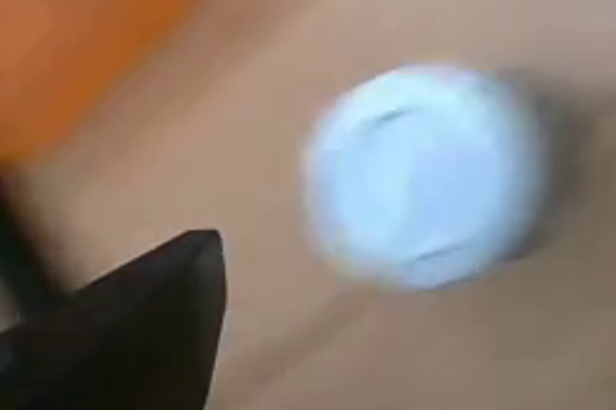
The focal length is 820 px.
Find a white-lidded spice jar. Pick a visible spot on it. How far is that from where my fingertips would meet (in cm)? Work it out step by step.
Where the fingertips would meet: pixel (457, 269), depth ~ 11.0 cm
White-lidded spice jar: pixel (424, 173), depth ~ 16.1 cm
Ahead = object depth - fingertip depth = 16.1 - 11.0 = 5.1 cm
Right of the fingertips ~ -0.2 cm
Down from the fingertips ~ -1.0 cm
Distance = sqrt(ahead**2 + right**2 + down**2) = sqrt(5.1**2 + (-0.2)**2 + (-1.0)**2) = 5.2 cm
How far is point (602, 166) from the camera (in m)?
0.257
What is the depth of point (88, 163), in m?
0.314
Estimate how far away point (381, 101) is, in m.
0.164
